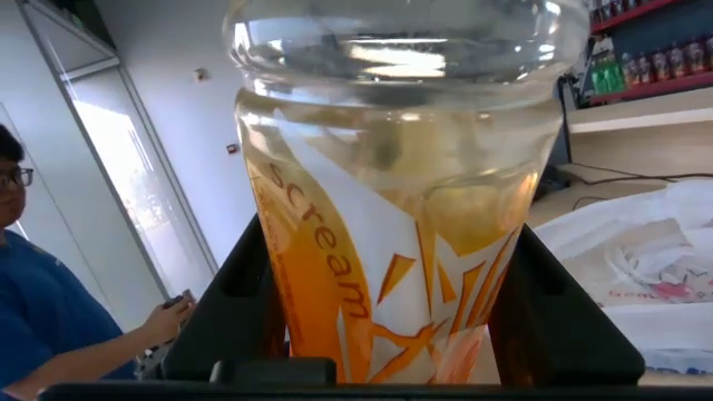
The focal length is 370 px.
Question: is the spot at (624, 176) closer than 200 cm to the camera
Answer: Yes.

